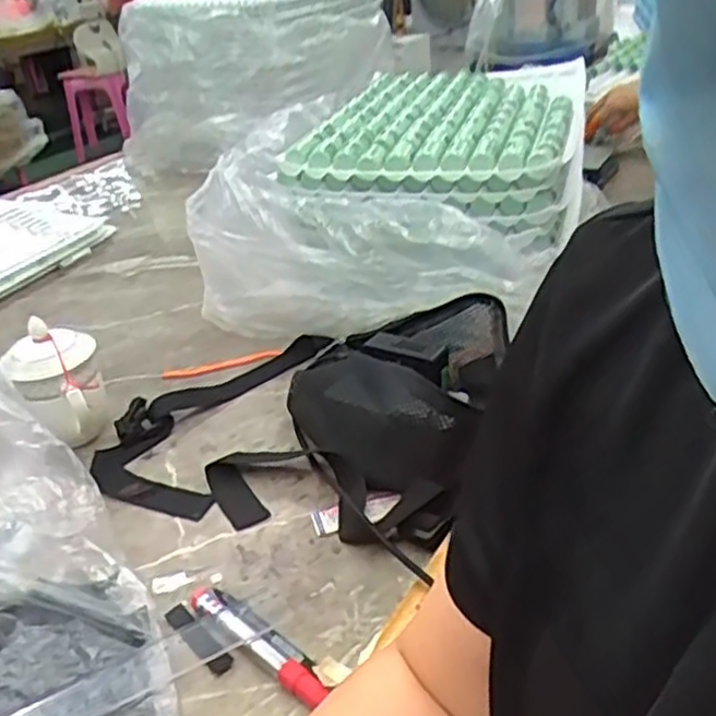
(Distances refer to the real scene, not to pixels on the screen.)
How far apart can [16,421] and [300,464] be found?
0.24 m

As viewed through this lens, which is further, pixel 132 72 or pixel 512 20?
pixel 132 72

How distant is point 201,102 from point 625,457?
4.625ft

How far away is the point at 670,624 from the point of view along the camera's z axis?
0.23 m

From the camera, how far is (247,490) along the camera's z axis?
66.2 centimetres

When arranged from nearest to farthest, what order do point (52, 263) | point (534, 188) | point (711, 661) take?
point (711, 661), point (534, 188), point (52, 263)

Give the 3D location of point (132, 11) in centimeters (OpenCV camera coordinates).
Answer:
(-45.7, -70.2, 154.0)

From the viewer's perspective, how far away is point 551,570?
270 millimetres

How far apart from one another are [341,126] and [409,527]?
0.54 meters

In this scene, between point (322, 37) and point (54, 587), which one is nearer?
point (54, 587)

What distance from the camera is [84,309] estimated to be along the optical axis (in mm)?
1044

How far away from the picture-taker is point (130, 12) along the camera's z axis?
1554 mm

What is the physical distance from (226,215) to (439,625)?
59.3 centimetres

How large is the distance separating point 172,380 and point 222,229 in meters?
0.18

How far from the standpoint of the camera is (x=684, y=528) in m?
0.23

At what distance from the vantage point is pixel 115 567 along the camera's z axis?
57.4 centimetres

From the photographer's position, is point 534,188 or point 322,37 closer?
point 534,188

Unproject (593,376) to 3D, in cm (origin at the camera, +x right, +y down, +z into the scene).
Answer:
(8.3, 0.6, 26.7)

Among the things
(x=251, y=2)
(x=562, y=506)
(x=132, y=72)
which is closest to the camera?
(x=562, y=506)

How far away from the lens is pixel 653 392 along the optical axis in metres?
0.25

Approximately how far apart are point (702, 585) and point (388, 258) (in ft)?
1.82

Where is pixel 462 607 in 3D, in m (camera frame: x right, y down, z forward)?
(0.047, 0.112, 0.342)

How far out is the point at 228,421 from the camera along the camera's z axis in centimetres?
76.9
